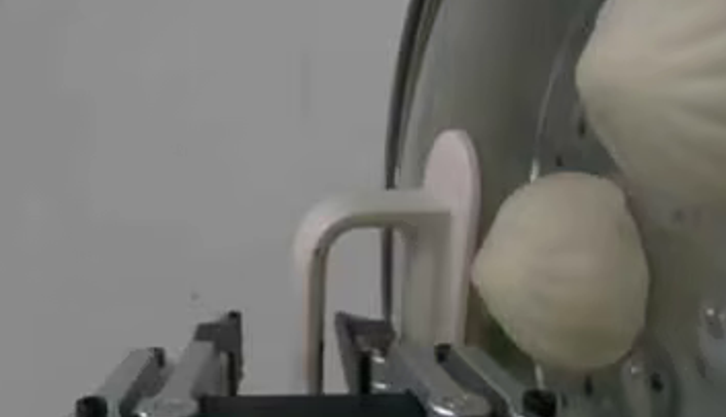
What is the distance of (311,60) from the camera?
488mm

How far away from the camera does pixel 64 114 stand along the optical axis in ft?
1.504

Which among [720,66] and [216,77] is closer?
[720,66]

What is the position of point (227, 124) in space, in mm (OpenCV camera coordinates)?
(-100, -62, 484)

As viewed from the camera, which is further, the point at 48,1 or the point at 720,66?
the point at 48,1

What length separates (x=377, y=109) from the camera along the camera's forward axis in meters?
0.506

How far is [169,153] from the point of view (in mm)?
479

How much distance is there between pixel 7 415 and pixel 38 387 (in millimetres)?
34

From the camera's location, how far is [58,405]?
0.499 m

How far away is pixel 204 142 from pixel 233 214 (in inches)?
2.28

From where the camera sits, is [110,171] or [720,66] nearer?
[720,66]

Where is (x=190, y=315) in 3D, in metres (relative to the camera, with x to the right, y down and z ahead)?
(-0.133, 0.081, 0.507)

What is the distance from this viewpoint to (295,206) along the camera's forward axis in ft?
1.664

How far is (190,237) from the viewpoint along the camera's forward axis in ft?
1.623

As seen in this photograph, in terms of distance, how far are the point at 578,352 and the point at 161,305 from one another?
32.2cm

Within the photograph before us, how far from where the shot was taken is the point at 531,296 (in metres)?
0.279

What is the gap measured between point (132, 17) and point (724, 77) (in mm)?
386

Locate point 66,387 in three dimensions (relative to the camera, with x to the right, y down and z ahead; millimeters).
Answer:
(-228, 138, 498)

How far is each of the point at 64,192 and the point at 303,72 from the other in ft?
0.642

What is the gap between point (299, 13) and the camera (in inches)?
18.87

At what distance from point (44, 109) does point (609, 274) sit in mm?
380
